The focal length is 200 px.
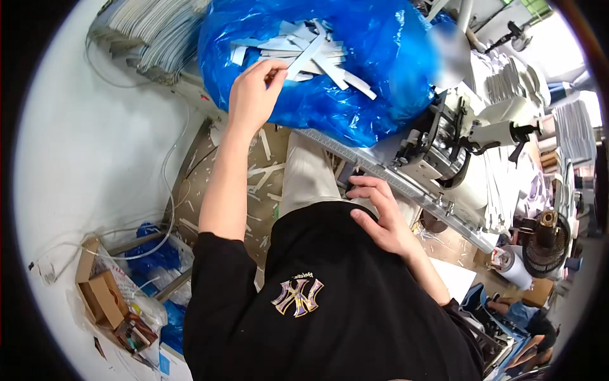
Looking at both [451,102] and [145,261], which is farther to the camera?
[145,261]

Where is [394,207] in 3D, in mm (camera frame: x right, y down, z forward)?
(139, 34, 309)

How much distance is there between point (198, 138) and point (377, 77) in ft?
3.63

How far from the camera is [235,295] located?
0.21m

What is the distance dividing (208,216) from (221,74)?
0.907ft

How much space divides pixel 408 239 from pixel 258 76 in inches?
14.50

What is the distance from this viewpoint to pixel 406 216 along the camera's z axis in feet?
1.87

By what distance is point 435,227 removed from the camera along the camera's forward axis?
3.568 feet

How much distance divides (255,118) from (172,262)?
3.517 ft

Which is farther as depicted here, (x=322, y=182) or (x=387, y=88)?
(x=322, y=182)

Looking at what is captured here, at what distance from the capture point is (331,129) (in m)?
0.45

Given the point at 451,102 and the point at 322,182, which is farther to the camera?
the point at 322,182

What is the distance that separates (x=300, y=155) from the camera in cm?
58.5

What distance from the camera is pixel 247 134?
297 millimetres

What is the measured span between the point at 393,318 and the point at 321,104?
433 mm

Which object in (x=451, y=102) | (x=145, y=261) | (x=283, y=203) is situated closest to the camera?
(x=451, y=102)

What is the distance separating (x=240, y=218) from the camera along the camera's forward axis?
341mm

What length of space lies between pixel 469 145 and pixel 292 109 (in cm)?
40.7

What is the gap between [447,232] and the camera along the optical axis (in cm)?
128.5

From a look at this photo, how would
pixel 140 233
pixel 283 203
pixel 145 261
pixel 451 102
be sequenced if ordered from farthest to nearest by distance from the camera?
pixel 140 233 → pixel 145 261 → pixel 283 203 → pixel 451 102

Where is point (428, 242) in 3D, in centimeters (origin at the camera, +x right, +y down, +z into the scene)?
(87.7, 41.4, 124.0)

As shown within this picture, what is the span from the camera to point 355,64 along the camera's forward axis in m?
0.41

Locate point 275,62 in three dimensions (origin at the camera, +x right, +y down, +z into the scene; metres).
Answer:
(-0.063, -0.210, 0.275)
